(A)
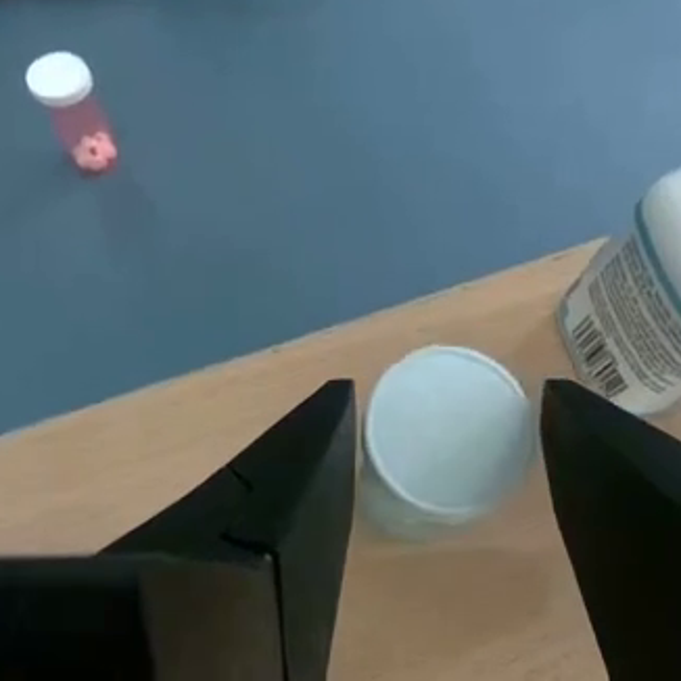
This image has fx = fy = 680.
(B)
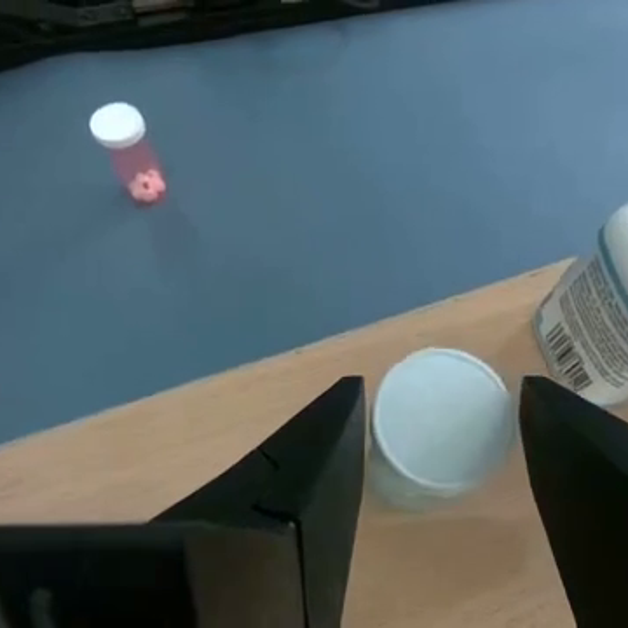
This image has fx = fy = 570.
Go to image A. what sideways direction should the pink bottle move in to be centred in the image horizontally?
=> right
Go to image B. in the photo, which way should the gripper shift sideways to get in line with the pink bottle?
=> left
